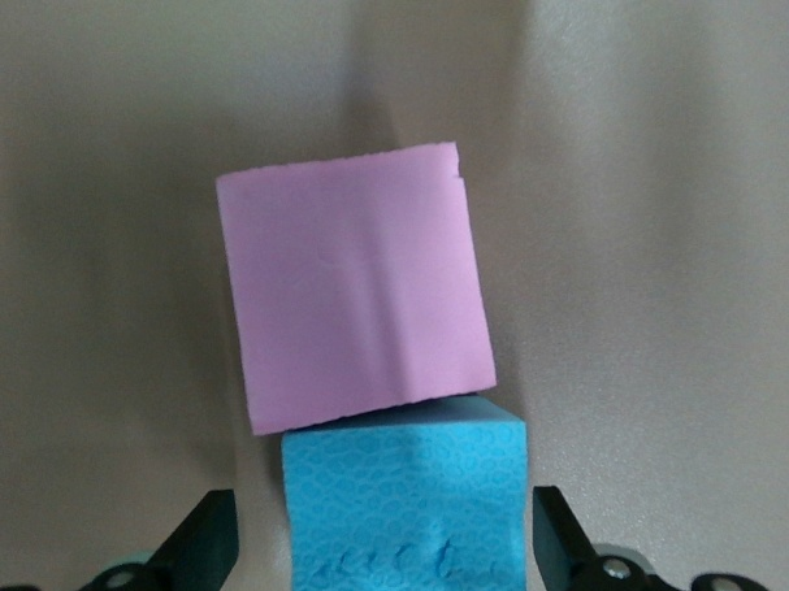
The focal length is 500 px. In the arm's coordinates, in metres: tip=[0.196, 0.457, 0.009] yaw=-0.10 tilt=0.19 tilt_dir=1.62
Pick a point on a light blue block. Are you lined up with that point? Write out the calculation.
Light blue block: pixel (406, 496)
Spot straight below the gripper: (386, 496)
Offset right in the picture ≈ 0.009 m
Offset up in the picture ≈ 0.011 m
Picture right, in the arm's axes = (cos(yaw), sin(yaw)) = (cos(-0.10), sin(-0.10)) = (0.995, -0.100)
Picture up, in the arm's axes = (-sin(yaw), cos(yaw)) = (0.100, 0.995)
Move = offset right · picture right + offset up · picture up = 0.009 · (0.995, -0.100) + 0.011 · (0.100, 0.995) = (0.010, 0.010) m
Target = tip + move = (0.196, 0.457) + (0.010, 0.010) = (0.206, 0.467) m
Distance to move = √(0.010² + 0.010²) = 0.014 m
Lined up (within 0.02 m)? 0.014 < 0.02, so yes
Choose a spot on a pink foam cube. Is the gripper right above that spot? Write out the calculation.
Pink foam cube: pixel (351, 250)
Spot straight below the gripper: (386, 496)
Offset right in the picture ≈ -0.003 m
Offset up in the picture ≈ 0.072 m
Picture right, in the arm's axes = (cos(yaw), sin(yaw)) = (cos(-0.10), sin(-0.10)) = (0.995, -0.100)
Picture up, in the arm's axes = (-sin(yaw), cos(yaw)) = (0.100, 0.995)
Move = offset right · picture right + offset up · picture up = -0.003 · (0.995, -0.100) + 0.072 · (0.100, 0.995) = (0.004, 0.072) m
Target = tip + move = (0.196, 0.457) + (0.004, 0.072) = (0.200, 0.529) m
Distance to move = √(0.004² + 0.072²) = 0.072 m
Lined up (within 0.02 m)? 0.072 ≥ 0.02, so no
